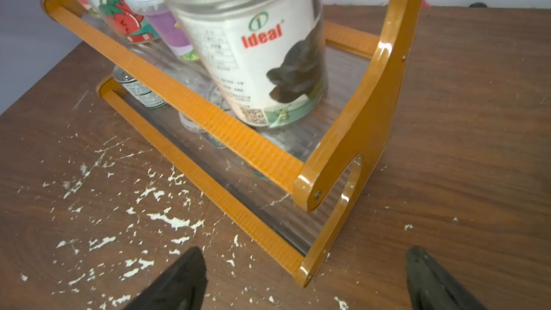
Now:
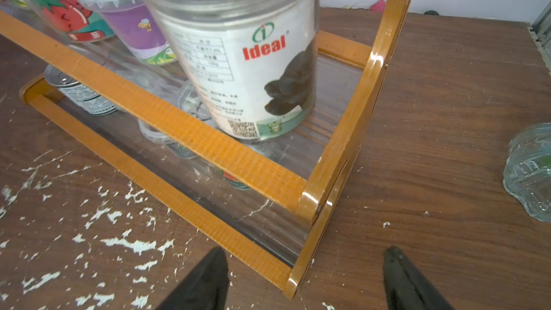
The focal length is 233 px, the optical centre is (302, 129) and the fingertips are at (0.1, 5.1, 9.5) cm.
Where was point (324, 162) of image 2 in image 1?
[322, 147]
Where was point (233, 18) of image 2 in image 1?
[229, 9]
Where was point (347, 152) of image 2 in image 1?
[352, 141]
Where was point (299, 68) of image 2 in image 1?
[300, 57]
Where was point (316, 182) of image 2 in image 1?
[311, 166]
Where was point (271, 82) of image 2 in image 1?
[272, 70]
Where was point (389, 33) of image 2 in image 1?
[395, 21]
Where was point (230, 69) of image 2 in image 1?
[233, 57]
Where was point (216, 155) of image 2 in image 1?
[230, 139]
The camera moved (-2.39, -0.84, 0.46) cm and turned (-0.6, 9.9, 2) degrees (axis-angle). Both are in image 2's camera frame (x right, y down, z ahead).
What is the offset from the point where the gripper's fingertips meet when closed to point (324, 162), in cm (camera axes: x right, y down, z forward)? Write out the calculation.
Same point in image 1: (322, 147)
Lens distortion: small
With the camera's turn undone = (322, 147) rotated by (0.6, -9.9, -2) degrees = (282, 145)
Shift in x = 282 - 324 = -42 px
Pixels from centre = 282 - 302 = -20 px
Depth = (focal length · move right - pixels from centre · move ahead) / shift = (233 · (-2.39) - (-20) · 0.46) / (-42) = (-556.87 - (-9.2)) / (-42) = -547.67 / (-42) = 13.0 cm
Right of the camera = (x - centre x) · depth / focal length = (324 - 302) · 13.0 / 233 = 1.2 cm
Down from the camera = (y - centre y) · depth / focal length = (162 - 129) · 13.0 / 233 = 1.8 cm
Offset = (right, down, depth) - fingertips = (1.2, 1.8, 13.0) - (0.1, 5.1, 9.5) = (1.1, -3.3, 3.5) cm
Would the fingertips close on that exact spot? no
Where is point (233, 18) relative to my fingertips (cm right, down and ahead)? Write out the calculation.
Same point in image 1: (229, 9)
Lens distortion: small
With the camera's turn undone = (229, 9) rotated by (0.6, -9.9, -2) degrees = (176, 0)
Shift in x = 176 - 233 = -57 px
Pixels from centre = 176 - 302 = -126 px
Depth = (focal length · move right - pixels from centre · move ahead) / shift = (233 · (-2.39) - (-126) · 0.46) / (-57) = (-556.87 - (-57.96)) / (-57) = -498.91 / (-57) = 8.8 cm
Right of the camera ≈ -2.6 cm
Down from the camera ≈ -3.9 cm
Offset = (right, down, depth) - fingertips = (-2.6, -3.9, 8.8) - (0.1, 5.1, 9.5) = (-2.7, -9.0, -0.7) cm
Would the fingertips close on that exact spot? no
